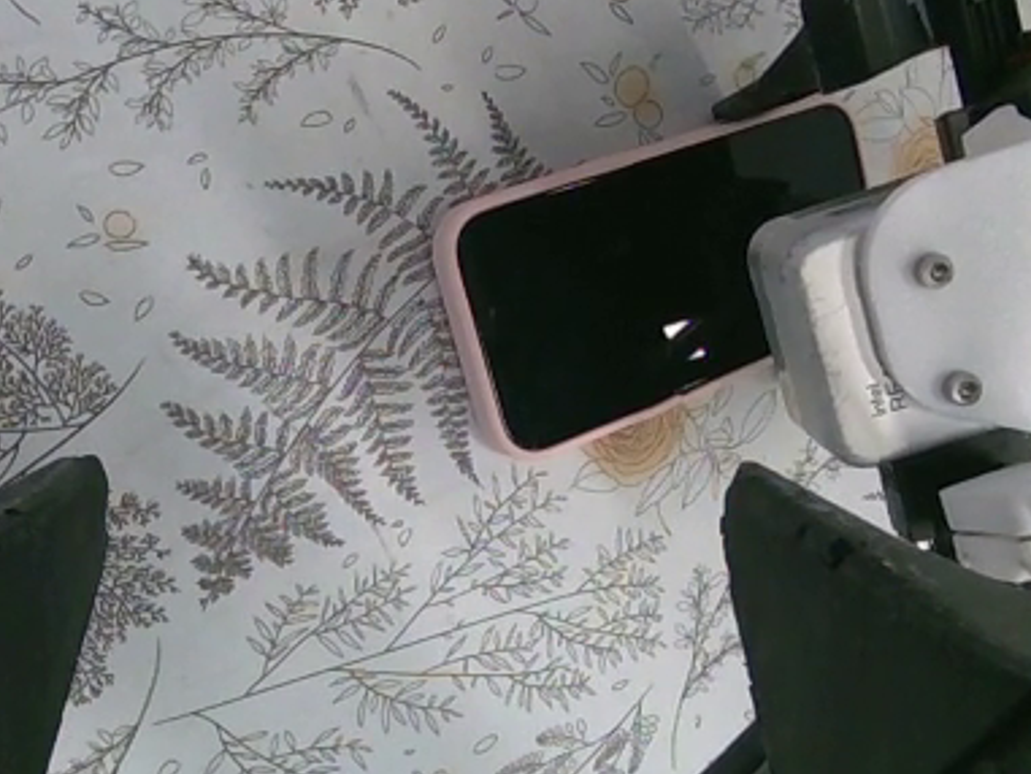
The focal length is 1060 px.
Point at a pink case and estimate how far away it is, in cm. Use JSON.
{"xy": [480, 382], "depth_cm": 29.2}
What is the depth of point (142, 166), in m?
0.263
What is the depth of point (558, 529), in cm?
31.4
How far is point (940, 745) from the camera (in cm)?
8.6
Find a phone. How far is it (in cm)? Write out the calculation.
Pixel: (593, 280)
Opposite edges: (628, 152), (699, 385)
Size in the image = sqrt((699 - 628)**2 + (385 - 152)**2) = 244 px
Actual size ~ 7.2 cm
Distance from the camera = focal length * actual size / size in the image = 1060 * 7.2 / 244 = 31.3 cm
